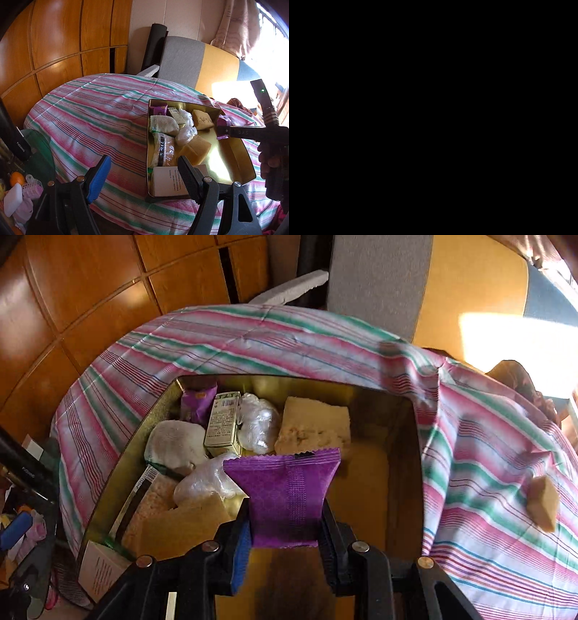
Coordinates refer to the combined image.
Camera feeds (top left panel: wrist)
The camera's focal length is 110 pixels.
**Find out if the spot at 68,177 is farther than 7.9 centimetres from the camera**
Yes.

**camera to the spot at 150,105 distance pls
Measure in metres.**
That's 0.34 metres.

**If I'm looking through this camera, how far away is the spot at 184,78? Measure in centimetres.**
Looks like 90 centimetres.

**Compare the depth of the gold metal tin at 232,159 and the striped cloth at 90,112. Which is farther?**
The striped cloth is further.

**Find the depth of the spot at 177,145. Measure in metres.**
Maybe 0.25 metres.

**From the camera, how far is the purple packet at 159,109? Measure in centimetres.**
Depth: 32 centimetres.

